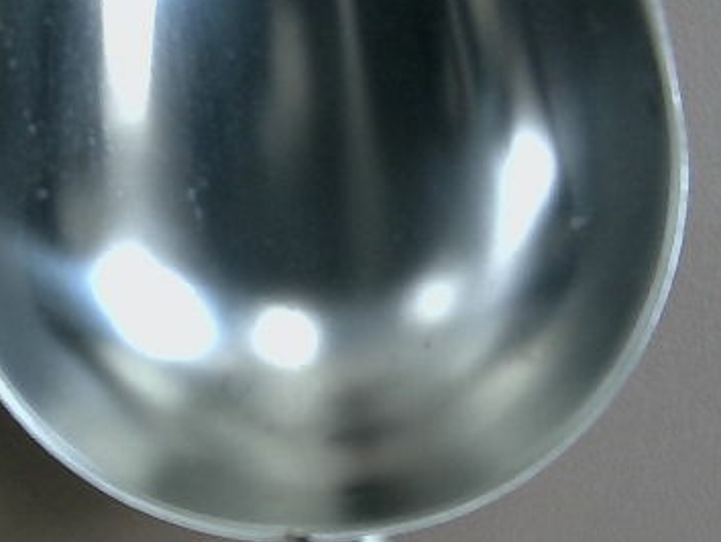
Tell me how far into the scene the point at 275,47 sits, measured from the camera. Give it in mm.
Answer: 149
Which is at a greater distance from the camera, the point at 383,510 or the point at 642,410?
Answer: point at 642,410
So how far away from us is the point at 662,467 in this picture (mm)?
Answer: 176
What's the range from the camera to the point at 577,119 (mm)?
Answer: 155
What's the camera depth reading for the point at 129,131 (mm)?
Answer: 144
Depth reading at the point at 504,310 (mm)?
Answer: 152
